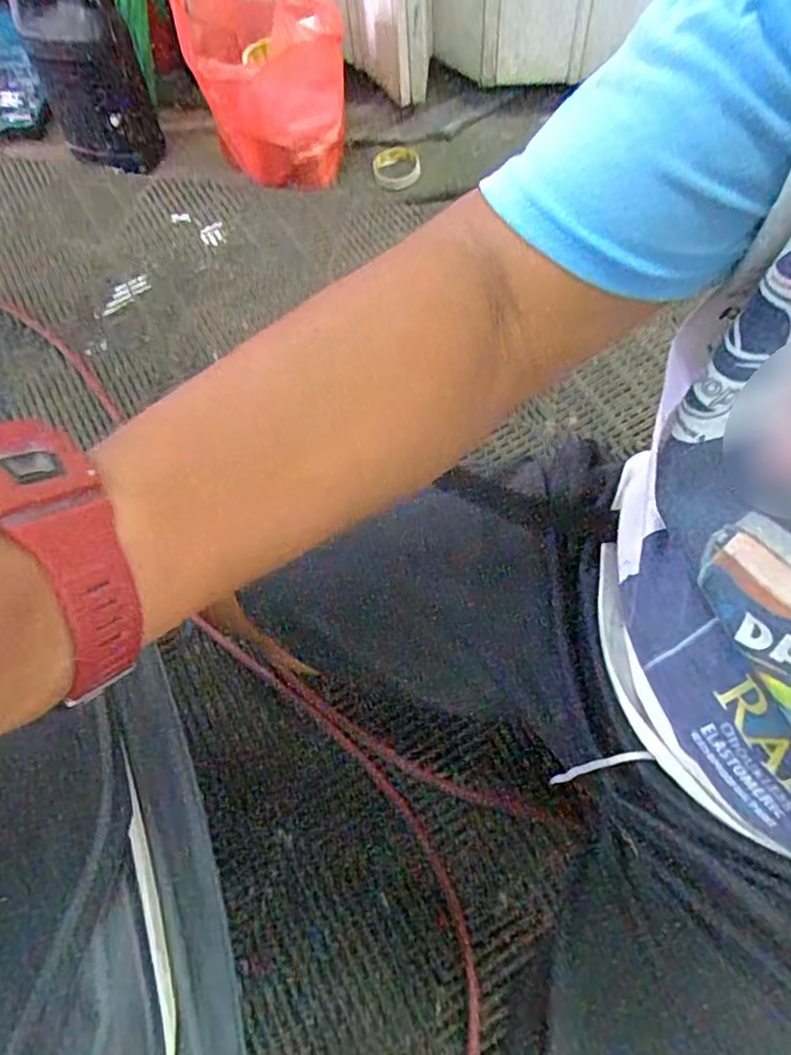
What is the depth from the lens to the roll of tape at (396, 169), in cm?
120.2
